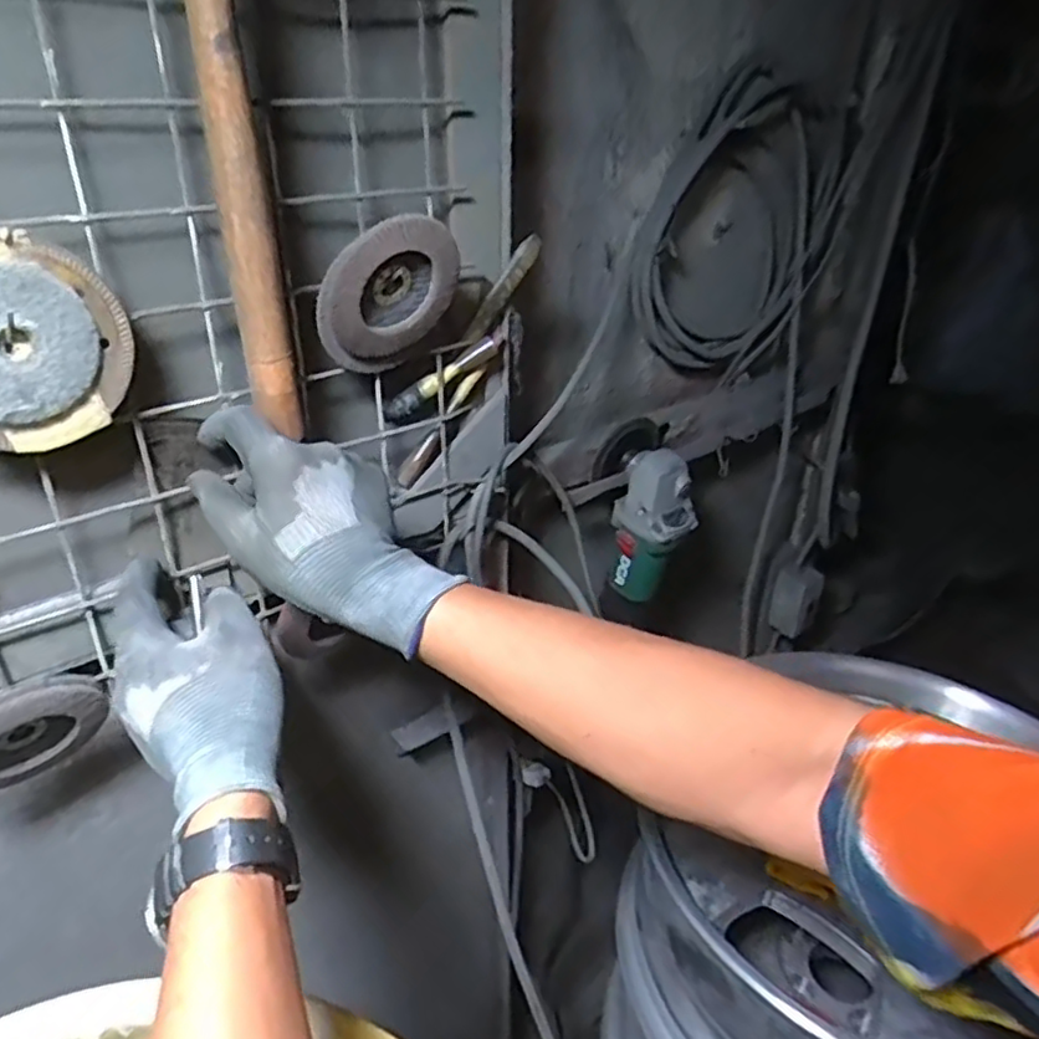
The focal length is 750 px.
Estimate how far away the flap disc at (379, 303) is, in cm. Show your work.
Endpoints: (387, 218), (387, 369)
True size ~ 9.8 cm
Size in pixels = 369 - 218 = 151 px
Distance from the camera = focal length * true size / size in pixels = 750 * 9.8 / 151 = 48.7 cm
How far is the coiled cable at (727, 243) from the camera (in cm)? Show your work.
Endpoints: (806, 96), (668, 366)
True size ~ 34.7 cm
Size in pixels = sqrt((806 - 668)**2 + (366 - 96)**2) = 303 px
Distance from the camera = focal length * true size / size in pixels = 750 * 34.7 / 303 = 85.9 cm
